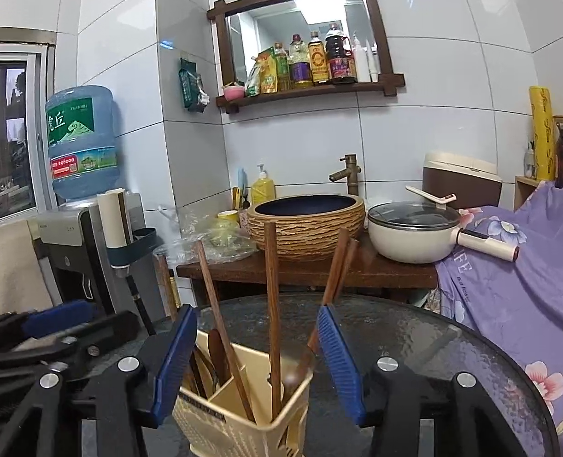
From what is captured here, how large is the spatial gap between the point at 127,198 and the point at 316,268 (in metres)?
0.673

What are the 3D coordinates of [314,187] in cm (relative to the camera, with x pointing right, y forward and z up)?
(13.8, 115.7, 16.8)

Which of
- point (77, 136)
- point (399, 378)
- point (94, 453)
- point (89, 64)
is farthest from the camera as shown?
point (89, 64)

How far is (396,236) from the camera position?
0.687m

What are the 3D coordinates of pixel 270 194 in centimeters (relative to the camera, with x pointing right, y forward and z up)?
(-4.6, 116.4, 14.0)

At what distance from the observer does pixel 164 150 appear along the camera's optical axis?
0.851 metres

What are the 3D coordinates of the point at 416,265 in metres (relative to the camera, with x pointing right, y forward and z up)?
(0.374, 0.714, -0.098)

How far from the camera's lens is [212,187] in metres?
1.123

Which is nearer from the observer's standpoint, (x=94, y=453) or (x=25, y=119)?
(x=94, y=453)

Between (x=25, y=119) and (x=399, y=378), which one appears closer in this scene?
(x=399, y=378)

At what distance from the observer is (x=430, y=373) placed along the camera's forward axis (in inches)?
13.62

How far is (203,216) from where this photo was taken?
951 mm

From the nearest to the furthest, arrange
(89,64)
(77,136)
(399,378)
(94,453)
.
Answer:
(399,378) < (94,453) < (77,136) < (89,64)

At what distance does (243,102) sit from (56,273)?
1.001 metres

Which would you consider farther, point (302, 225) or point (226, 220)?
point (226, 220)

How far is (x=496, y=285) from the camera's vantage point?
0.544 metres

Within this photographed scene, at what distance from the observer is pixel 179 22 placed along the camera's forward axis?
84.4 cm

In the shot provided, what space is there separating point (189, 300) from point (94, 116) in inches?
29.08

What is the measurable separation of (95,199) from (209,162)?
0.486m

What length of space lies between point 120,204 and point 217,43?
0.863m

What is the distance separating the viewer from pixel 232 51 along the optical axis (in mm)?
1072

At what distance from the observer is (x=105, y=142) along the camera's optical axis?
0.783m

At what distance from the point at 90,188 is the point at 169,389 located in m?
0.932
